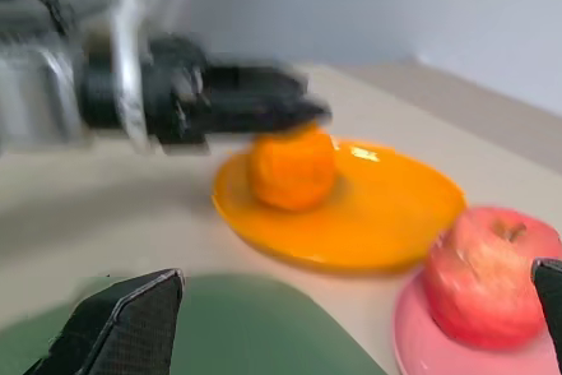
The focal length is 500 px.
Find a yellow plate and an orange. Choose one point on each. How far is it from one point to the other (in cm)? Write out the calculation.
Yellow plate: at (384, 217), depth ≈ 39.9 cm
Orange: at (291, 166), depth ≈ 36.8 cm
Offset across the image ≈ 8.1 cm
Depth offset = 39.9 − 36.8 = 3.1 cm
Straight-line distance = √(offset across the image² + depth offset²) = √(8.1² + 3.1²) = 8.7 cm
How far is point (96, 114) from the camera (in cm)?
27.5
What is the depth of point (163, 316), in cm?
9.0
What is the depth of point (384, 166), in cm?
45.1
